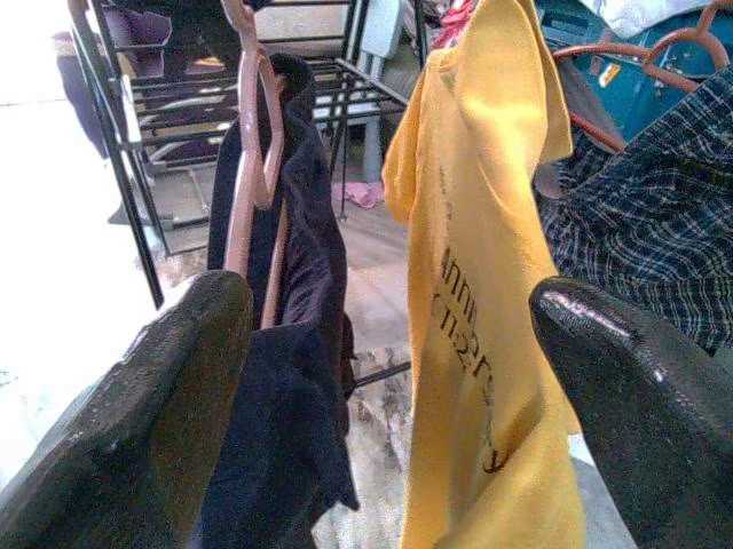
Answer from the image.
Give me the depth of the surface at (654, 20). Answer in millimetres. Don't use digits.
seven hundred sixty-two millimetres
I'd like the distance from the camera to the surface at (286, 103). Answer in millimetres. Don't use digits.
two hundred eighty millimetres
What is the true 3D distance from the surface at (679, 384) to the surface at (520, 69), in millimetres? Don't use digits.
one hundred ninety-nine millimetres
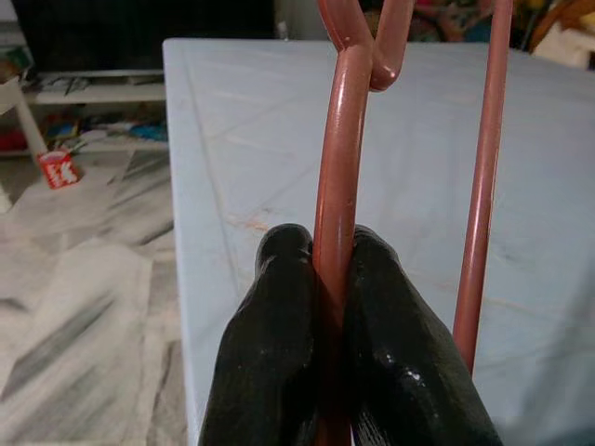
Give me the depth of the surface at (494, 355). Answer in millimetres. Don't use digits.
one hundred eighty-seven millimetres
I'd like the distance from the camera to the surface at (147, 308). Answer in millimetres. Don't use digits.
one thousand seventy-eight millimetres
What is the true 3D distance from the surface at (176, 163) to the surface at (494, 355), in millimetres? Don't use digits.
two hundred seventy millimetres
